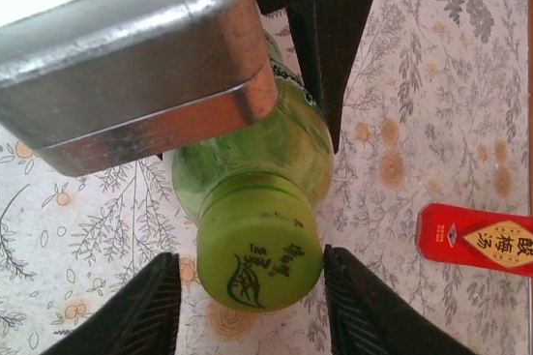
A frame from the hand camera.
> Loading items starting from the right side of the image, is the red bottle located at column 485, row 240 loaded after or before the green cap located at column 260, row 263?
before
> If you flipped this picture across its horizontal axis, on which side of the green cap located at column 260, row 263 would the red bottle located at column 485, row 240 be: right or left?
right
